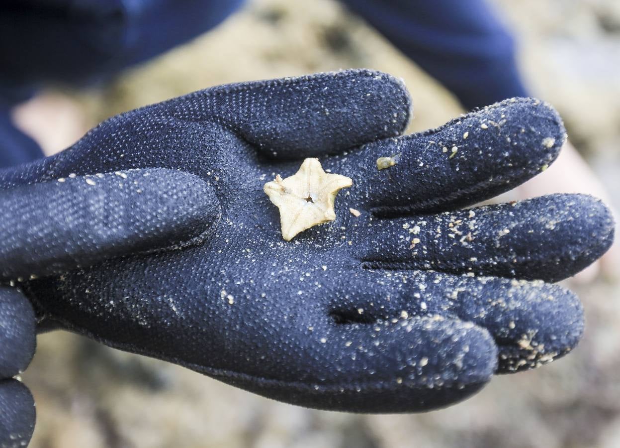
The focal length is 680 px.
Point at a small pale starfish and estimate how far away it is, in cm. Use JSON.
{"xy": [306, 197], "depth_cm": 21.0}
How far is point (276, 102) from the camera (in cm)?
21.6
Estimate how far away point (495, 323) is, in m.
0.189
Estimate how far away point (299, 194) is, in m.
0.211
